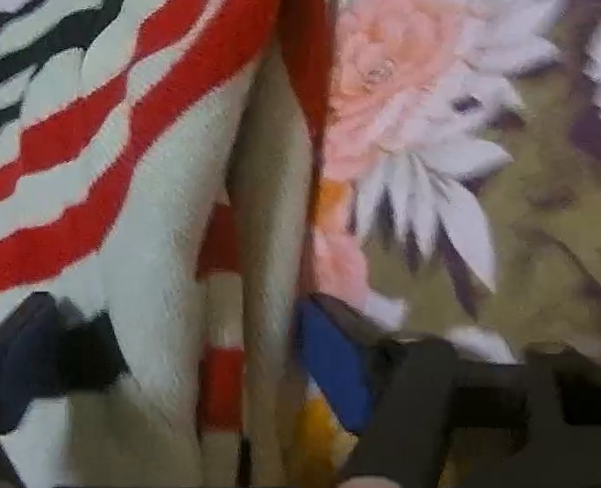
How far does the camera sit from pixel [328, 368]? 11.9 cm
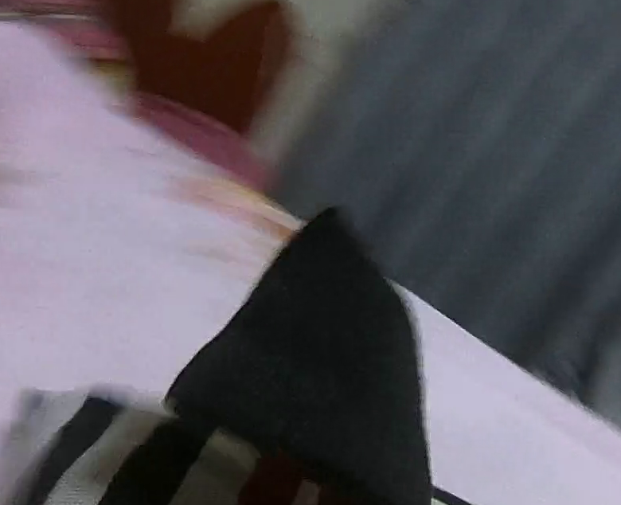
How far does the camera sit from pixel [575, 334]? 153.4 cm
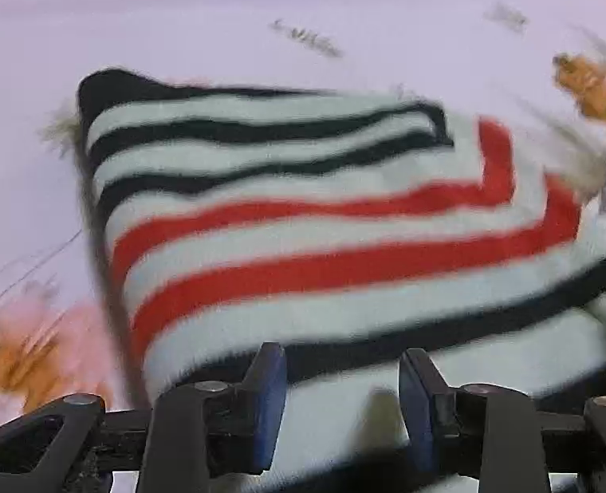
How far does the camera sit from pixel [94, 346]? 22.9 cm
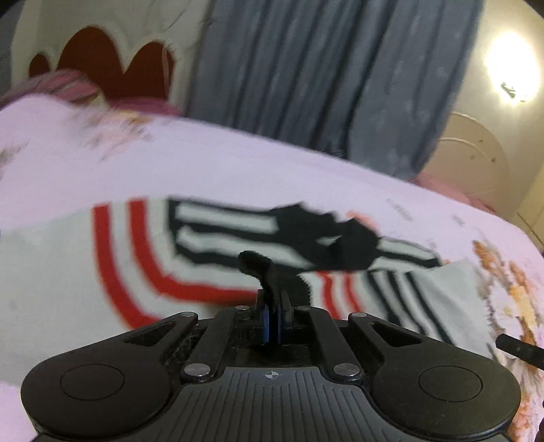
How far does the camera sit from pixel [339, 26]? 105.2 cm
